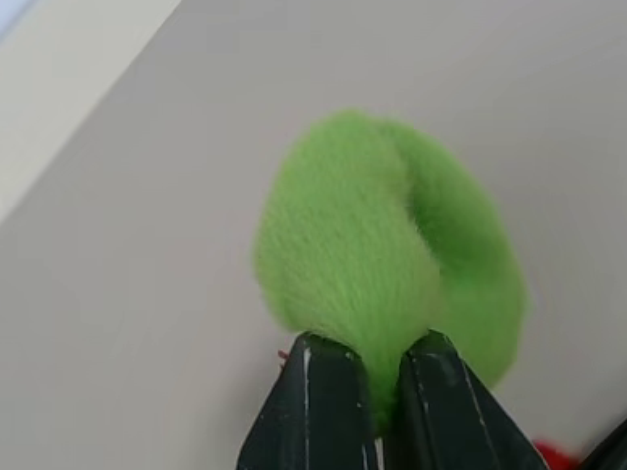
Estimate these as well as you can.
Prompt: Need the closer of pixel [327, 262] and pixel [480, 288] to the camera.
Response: Pixel [327, 262], I think.

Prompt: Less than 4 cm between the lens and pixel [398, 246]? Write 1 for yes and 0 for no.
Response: 0

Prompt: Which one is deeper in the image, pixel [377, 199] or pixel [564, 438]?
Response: Pixel [564, 438] is further.

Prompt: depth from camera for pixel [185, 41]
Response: The camera is 35.0 cm from pixel [185, 41].

